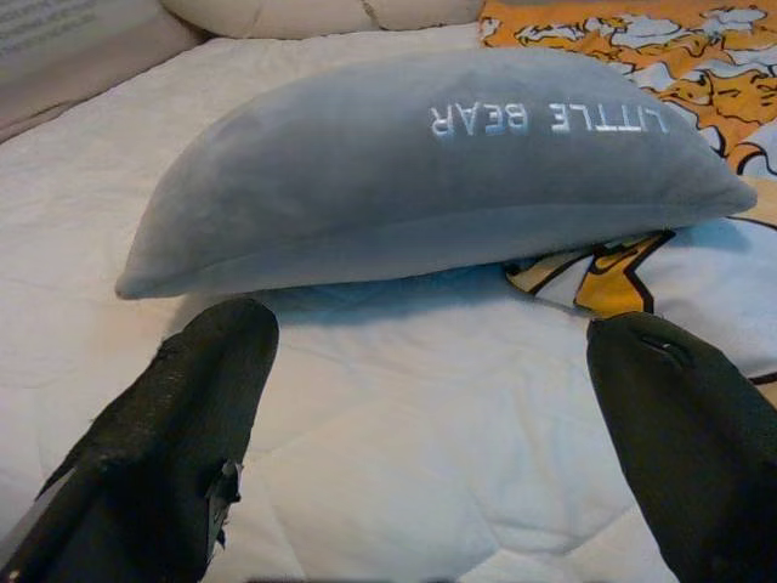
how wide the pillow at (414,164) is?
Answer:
15.7 cm
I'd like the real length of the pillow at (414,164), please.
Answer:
35.9 cm
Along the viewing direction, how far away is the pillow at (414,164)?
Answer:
30.4 cm
